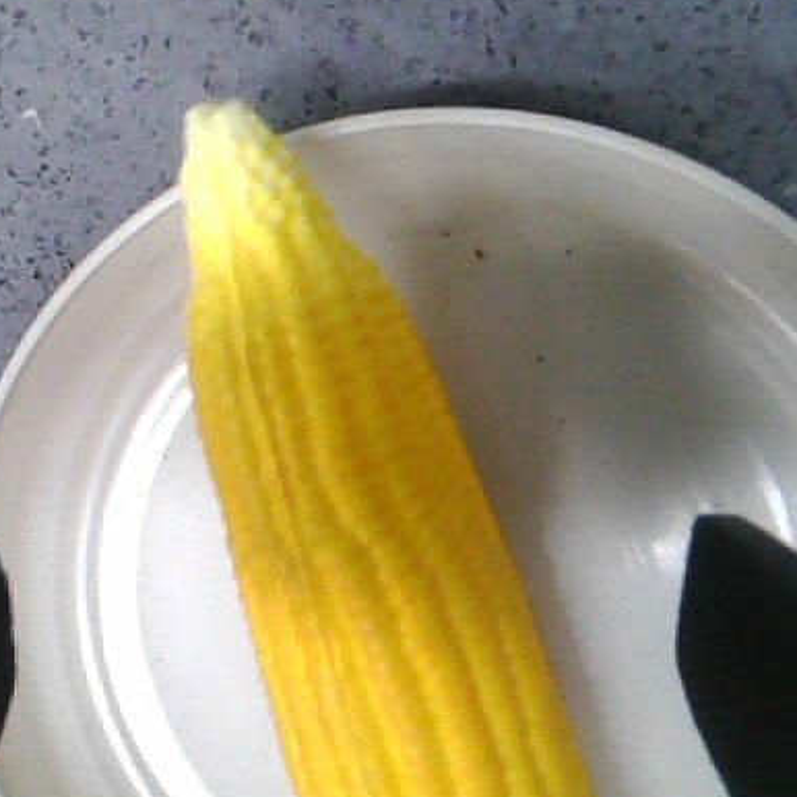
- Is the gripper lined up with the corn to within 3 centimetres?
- No
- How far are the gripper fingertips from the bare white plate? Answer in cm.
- Roughly 9.5 centimetres
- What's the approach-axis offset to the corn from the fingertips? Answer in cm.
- Roughly 1.7 centimetres
